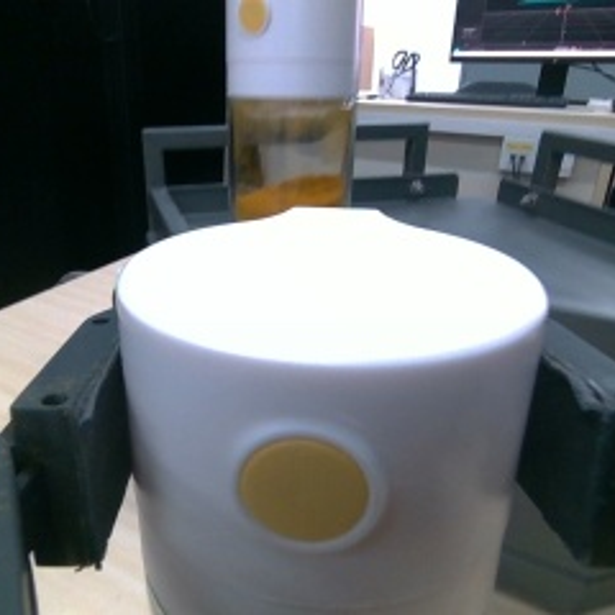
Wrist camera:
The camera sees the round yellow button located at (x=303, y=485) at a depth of six centimetres.
